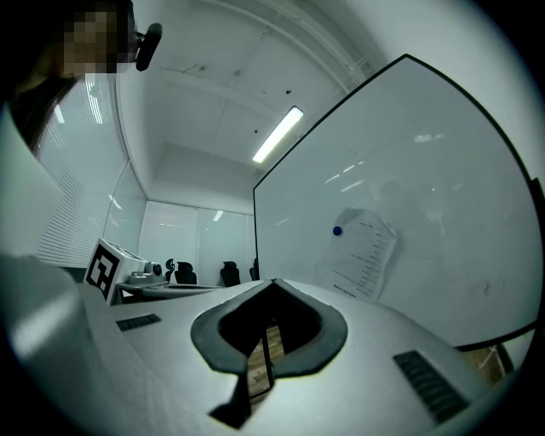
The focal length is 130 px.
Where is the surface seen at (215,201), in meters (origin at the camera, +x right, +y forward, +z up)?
(-1.399, 2.908, 0.390)

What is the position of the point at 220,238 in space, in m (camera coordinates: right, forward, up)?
(-1.183, 2.712, -0.451)

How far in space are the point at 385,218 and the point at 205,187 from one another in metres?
3.315

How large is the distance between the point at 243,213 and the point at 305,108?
2.705m

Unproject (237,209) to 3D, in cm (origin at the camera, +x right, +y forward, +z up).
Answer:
(-92.0, 318.0, 21.9)

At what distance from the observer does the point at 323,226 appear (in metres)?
0.461

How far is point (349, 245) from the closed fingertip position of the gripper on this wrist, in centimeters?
35.9

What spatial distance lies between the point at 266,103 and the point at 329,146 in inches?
90.25

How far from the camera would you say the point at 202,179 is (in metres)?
2.864

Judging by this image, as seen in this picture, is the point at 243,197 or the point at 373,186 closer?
the point at 373,186

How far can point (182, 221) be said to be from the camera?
238.1 centimetres

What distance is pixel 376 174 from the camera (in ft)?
1.019

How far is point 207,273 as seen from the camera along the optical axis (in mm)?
2314

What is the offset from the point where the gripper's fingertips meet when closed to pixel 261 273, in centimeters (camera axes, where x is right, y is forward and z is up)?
(-6.9, 68.4, -31.0)

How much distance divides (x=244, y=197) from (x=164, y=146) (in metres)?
2.474

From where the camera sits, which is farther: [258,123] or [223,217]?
[223,217]

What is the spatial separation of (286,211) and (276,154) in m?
3.024

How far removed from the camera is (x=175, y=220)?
7.568ft

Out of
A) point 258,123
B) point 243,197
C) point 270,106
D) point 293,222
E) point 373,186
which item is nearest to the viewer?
point 373,186

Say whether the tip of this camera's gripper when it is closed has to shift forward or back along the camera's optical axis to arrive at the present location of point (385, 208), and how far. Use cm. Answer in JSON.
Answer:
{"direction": "forward", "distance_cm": 18.1}

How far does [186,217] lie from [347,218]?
116.17 inches

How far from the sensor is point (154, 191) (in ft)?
7.093

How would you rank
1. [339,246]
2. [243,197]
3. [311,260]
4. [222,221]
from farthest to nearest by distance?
1. [243,197]
2. [222,221]
3. [311,260]
4. [339,246]

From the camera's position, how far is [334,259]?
0.403m

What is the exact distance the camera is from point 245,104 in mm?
1835

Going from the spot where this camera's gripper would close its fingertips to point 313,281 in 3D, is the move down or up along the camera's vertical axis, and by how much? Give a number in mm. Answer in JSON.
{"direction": "down", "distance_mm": 194}

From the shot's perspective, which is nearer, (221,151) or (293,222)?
(293,222)
